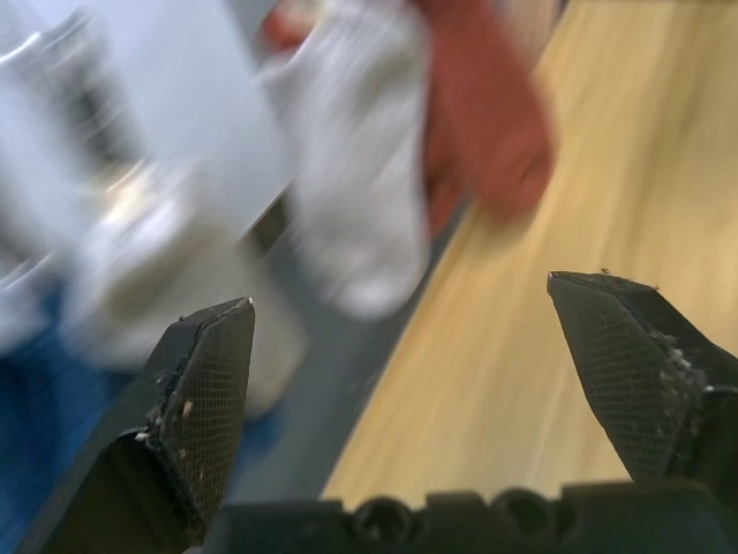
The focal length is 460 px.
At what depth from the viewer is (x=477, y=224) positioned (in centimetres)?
37.4

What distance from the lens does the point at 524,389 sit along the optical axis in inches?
11.57

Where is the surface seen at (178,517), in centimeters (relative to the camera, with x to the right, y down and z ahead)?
(-3.0, 3.7, 6.8)

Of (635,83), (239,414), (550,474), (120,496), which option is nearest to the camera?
(120,496)

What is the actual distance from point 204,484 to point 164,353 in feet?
0.072

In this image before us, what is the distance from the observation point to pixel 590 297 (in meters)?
0.089

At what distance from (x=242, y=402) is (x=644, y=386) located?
2.93 inches

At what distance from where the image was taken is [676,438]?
6.5 cm

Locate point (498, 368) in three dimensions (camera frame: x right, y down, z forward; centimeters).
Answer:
(8.2, 6.4, 30.5)

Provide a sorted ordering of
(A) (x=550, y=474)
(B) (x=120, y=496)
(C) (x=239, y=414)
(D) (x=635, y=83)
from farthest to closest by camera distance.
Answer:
(D) (x=635, y=83)
(A) (x=550, y=474)
(C) (x=239, y=414)
(B) (x=120, y=496)

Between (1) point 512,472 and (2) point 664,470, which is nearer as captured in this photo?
(2) point 664,470

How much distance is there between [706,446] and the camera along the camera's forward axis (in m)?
0.062

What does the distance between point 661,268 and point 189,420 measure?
0.349 meters

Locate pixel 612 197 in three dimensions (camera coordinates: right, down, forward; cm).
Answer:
(19.2, -6.2, 36.9)

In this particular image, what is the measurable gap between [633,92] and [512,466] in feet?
1.212

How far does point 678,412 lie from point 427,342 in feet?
0.860

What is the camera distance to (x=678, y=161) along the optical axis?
37.8 centimetres

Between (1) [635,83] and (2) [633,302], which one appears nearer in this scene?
(2) [633,302]

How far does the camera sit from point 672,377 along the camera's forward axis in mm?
65

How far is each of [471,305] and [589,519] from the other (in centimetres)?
28.7

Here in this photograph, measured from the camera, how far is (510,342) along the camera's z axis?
12.41 inches

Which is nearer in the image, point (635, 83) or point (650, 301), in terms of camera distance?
point (650, 301)

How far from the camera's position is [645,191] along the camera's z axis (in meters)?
0.368
